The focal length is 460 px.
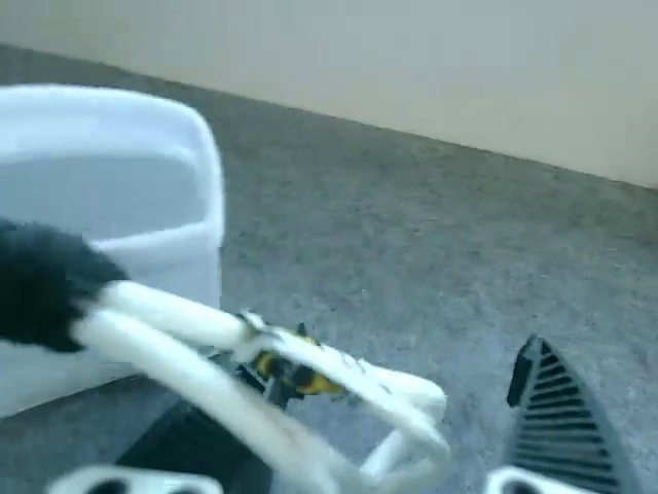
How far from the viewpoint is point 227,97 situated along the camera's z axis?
49.6 centimetres

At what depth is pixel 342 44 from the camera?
445 millimetres

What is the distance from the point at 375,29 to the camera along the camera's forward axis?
1.417ft

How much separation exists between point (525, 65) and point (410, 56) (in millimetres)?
108

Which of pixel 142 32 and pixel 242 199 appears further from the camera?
pixel 142 32

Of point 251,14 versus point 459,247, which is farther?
point 251,14

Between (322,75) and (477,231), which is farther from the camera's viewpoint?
(322,75)

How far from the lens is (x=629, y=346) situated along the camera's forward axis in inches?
12.81

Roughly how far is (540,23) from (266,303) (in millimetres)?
347

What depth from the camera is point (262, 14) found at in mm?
437

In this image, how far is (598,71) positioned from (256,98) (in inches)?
13.30

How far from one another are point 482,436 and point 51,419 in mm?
233

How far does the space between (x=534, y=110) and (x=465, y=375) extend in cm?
29.7

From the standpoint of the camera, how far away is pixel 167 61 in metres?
0.49

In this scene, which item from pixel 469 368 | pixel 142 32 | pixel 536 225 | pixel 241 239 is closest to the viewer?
pixel 469 368

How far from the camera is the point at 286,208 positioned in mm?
382

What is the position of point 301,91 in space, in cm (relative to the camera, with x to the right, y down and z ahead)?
(-4.1, -16.3, 48.4)

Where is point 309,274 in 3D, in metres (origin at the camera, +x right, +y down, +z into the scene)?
(-0.023, 0.019, 0.334)

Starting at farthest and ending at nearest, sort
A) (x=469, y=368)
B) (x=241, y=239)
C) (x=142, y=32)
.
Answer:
(x=142, y=32) > (x=241, y=239) > (x=469, y=368)

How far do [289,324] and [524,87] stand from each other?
12.99 inches

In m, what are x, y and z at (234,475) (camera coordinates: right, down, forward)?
(-0.018, 0.040, 0.081)

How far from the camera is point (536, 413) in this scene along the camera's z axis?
9.4 cm

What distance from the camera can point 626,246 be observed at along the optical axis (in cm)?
40.3
